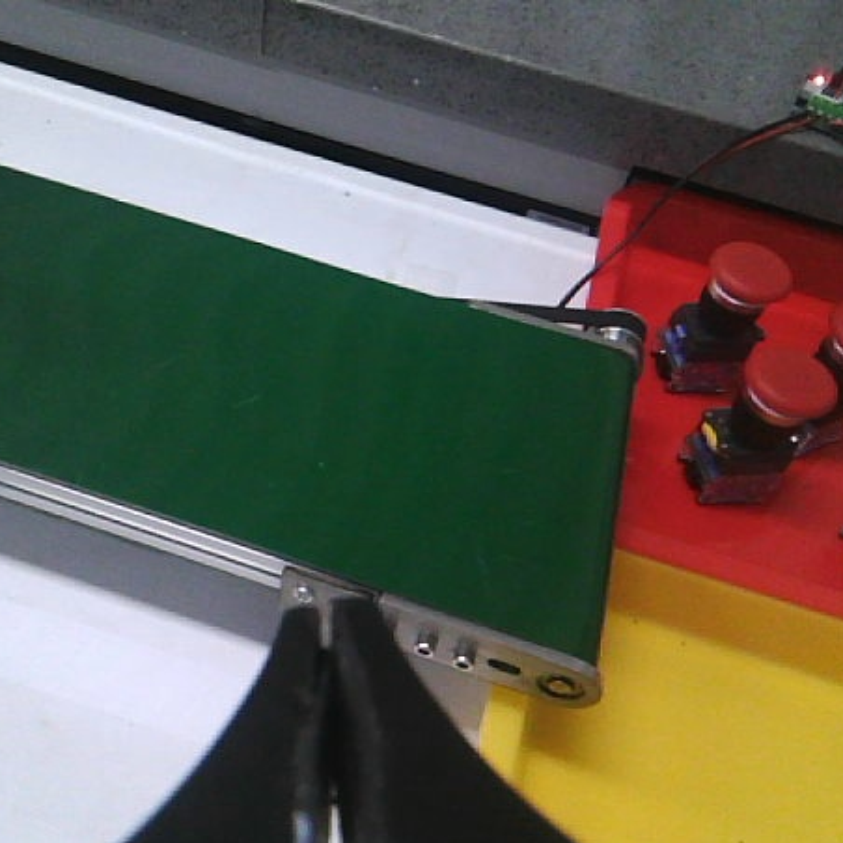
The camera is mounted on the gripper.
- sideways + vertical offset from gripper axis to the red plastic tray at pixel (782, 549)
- Move 20.7 cm right and 13.2 cm down.
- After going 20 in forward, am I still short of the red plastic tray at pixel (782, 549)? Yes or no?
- No
